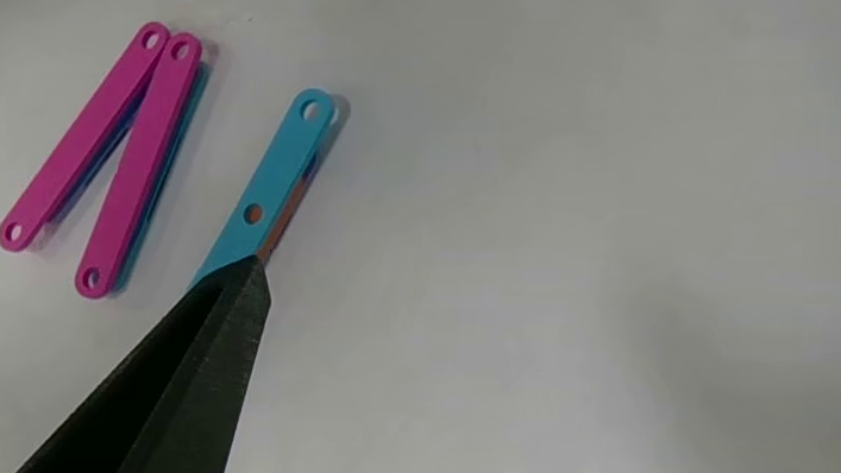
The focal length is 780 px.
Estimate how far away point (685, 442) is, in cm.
26.2
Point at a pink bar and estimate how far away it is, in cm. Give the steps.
Pixel: (162, 105)
Opposite edges: (90, 297), (189, 34)
Span in pixels = sqrt((189 - 90)**2 + (297 - 34)**2) = 281 px
Actual span ~ 12.9 cm
Distance = focal length * actual span / span in pixels = 780 * 12.9 / 281 = 35.8 cm
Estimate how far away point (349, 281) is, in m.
0.315
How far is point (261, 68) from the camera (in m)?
0.355
